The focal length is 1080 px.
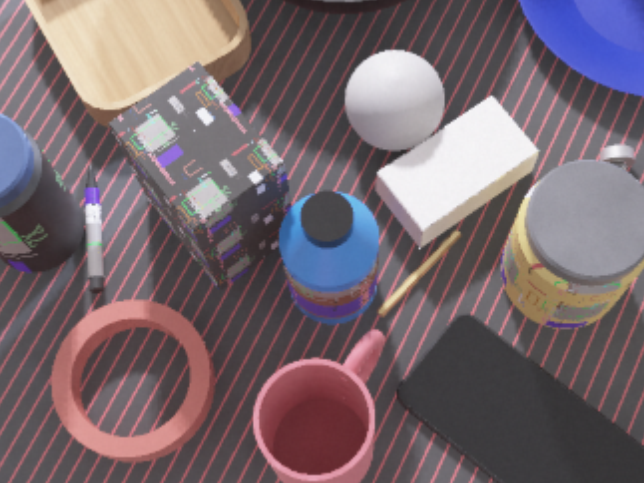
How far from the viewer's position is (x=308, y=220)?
0.604m

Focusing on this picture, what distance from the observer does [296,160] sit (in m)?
0.753

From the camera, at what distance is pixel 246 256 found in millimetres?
703

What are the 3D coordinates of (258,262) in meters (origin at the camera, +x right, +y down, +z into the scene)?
(-0.043, 0.014, 0.729)

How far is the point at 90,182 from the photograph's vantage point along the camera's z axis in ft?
2.441

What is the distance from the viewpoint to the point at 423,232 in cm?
70.0

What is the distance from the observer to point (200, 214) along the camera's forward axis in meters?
0.611

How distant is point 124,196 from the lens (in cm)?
74.9

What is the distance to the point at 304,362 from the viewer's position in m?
0.598

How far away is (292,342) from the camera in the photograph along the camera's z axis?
712mm
